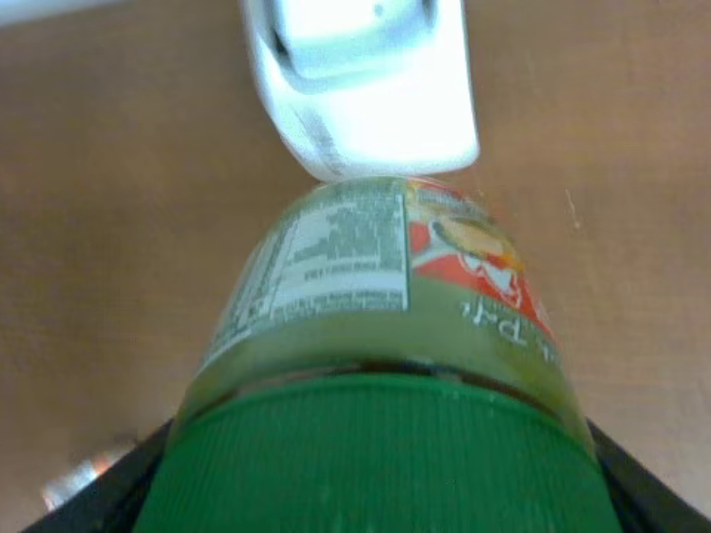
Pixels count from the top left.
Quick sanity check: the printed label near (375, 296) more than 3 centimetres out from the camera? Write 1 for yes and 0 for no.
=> 1
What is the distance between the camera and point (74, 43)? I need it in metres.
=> 0.334 metres
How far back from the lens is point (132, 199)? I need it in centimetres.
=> 30.6 centimetres
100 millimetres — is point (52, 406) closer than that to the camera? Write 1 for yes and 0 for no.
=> 0
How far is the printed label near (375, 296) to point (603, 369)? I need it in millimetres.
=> 183 millimetres
